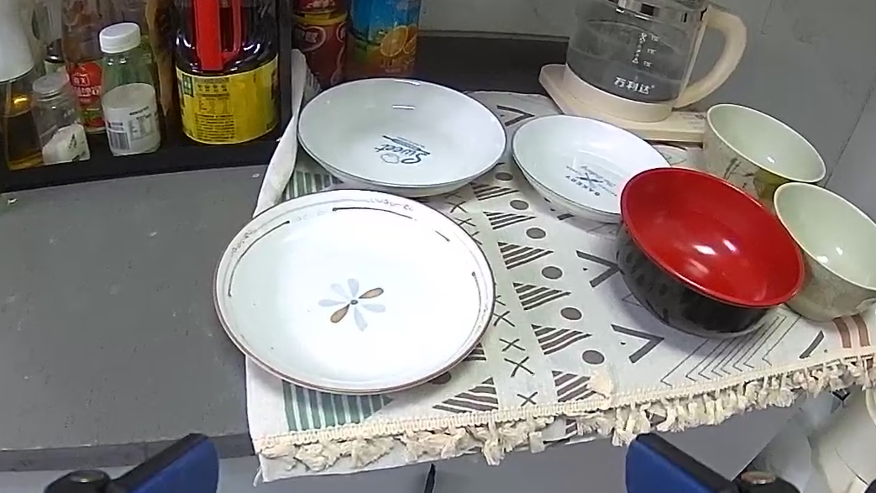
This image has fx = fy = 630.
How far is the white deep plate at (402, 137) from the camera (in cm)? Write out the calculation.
Actual size ≈ 19.9 cm
Opposite edges: (299, 120), (505, 151)
Size in pixels = sqrt((505 - 299)^2 + (151 - 120)^2) = 208 px
Distance = focal length * actual size / size in pixels = 630 * 19.9 / 208 = 60.3 cm
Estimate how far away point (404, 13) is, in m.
0.63
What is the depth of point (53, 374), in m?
0.39
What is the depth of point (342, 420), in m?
0.39
